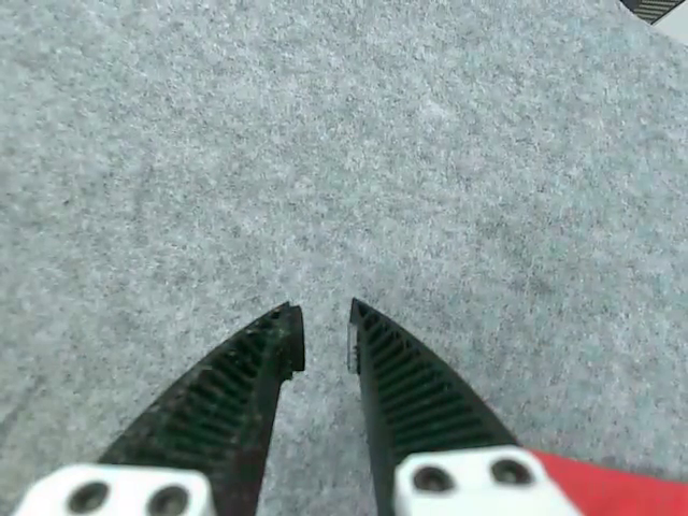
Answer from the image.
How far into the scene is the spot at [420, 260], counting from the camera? ~0.196 meters
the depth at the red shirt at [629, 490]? ~0.189 meters
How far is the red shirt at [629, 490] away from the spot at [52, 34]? ~0.282 meters
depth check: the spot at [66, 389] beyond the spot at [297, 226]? nope
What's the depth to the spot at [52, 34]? ~0.185 meters
